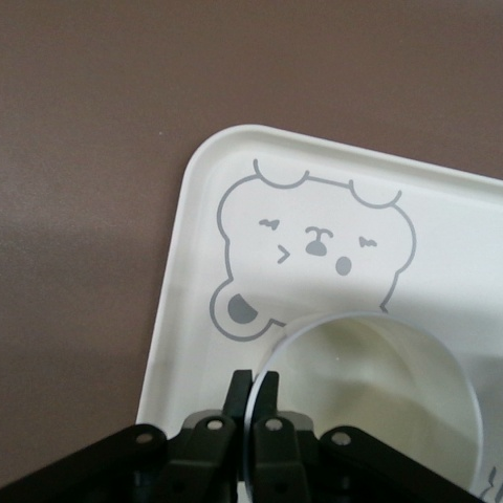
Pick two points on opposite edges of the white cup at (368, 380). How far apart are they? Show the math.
Physical size ≈ 8.3 cm
Endpoints: (274, 347), (481, 421)
Apparent size = sqrt((481 - 274)^2 + (421 - 347)^2) = 220 px
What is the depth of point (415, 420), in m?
0.178
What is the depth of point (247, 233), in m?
0.200
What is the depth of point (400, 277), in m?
0.210
